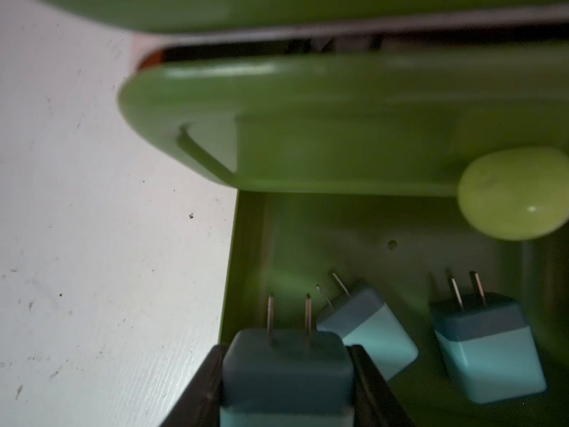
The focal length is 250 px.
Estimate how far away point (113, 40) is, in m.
0.230
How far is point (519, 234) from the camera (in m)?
0.061
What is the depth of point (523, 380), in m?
0.128
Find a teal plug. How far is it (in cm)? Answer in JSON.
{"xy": [480, 326], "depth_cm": 13.2}
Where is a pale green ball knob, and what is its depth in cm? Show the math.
Location: (520, 188)
Opposite edges: (514, 148), (525, 239)
Size in pixels = sqrt((525 - 514)^2 + (239 - 148)^2) = 92 px
Actual size: about 2.2 cm
Distance from the camera = focal length * actual size / size in pixels = 250 * 2.2 / 92 = 6.0 cm
